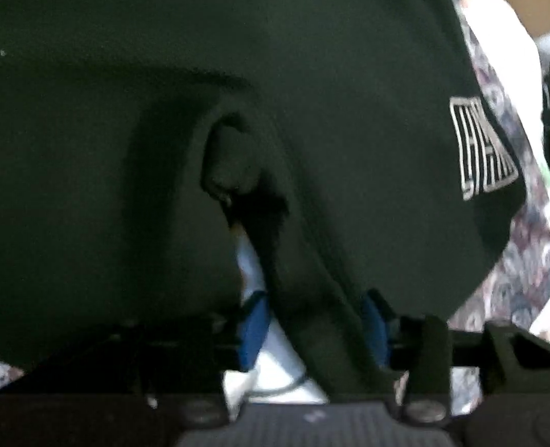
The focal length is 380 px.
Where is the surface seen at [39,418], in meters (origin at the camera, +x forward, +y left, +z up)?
(0.055, 0.047, -0.038)

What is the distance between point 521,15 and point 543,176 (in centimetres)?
31.2

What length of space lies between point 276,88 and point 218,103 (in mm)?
37

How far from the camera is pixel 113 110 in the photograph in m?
0.13

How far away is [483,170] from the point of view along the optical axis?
25.6 centimetres

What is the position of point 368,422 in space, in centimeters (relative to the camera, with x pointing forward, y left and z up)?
(5.8, -1.6, -3.6)

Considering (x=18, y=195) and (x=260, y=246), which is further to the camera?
(x=260, y=246)

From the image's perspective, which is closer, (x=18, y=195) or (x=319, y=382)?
(x=18, y=195)

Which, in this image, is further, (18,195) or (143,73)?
(143,73)

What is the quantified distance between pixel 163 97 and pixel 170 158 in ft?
0.09

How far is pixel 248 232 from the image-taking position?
0.527 ft

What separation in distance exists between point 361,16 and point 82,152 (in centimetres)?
18.8

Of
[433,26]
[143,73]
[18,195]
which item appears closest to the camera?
[18,195]

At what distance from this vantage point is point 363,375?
0.17 metres

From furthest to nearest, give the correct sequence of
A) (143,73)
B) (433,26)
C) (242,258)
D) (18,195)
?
(433,26)
(242,258)
(143,73)
(18,195)

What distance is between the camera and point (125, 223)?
126 mm

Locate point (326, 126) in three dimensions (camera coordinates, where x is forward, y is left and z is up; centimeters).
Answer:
(18.1, -2.5, 4.8)

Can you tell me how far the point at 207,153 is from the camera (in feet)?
0.44

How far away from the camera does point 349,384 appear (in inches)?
6.82

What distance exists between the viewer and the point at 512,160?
0.28 m

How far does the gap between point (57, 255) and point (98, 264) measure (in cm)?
1.5

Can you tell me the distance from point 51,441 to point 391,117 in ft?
0.72

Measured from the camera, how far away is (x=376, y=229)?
19.2 cm
